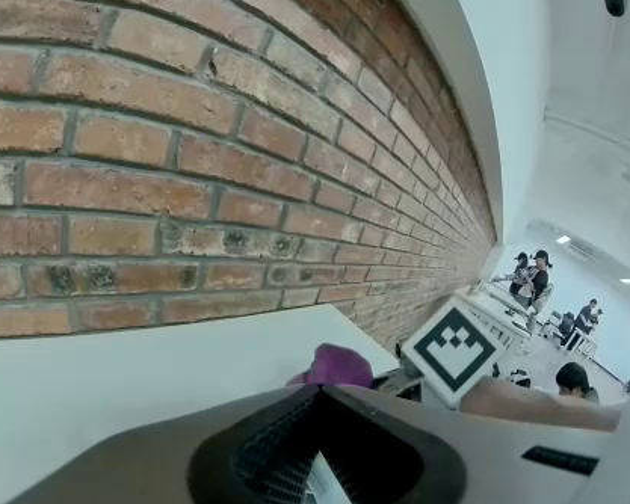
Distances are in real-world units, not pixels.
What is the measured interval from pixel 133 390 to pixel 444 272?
5.373 ft

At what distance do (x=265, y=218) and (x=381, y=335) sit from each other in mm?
951

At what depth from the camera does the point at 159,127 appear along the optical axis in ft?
0.734

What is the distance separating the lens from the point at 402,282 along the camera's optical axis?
94.0 centimetres

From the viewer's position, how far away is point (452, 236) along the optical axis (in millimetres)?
1175

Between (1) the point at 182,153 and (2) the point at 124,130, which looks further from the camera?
(1) the point at 182,153

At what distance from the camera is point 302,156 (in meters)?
0.373

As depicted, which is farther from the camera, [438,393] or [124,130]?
[124,130]

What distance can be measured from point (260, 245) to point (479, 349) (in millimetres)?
344

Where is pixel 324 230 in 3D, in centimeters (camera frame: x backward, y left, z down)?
(-48.2, -1.9, -4.7)

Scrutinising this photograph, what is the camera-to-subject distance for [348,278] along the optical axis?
62.9cm

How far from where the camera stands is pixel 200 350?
315 mm

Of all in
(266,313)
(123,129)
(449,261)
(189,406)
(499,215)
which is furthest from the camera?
(499,215)

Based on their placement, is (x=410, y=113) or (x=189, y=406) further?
(x=410, y=113)

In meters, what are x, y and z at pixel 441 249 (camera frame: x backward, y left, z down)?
(-1.136, -0.680, -0.022)

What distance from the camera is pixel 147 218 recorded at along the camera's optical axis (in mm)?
255

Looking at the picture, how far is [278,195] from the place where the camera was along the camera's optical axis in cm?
37.5

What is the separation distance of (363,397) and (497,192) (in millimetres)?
1514

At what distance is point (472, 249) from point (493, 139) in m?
1.459

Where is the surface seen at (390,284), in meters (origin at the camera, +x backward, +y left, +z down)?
(-0.855, -0.294, 0.124)

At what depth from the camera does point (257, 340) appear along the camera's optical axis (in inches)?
15.27

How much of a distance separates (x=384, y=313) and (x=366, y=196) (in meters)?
0.618

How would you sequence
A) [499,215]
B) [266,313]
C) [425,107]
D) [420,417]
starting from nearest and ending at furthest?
1. [420,417]
2. [266,313]
3. [425,107]
4. [499,215]
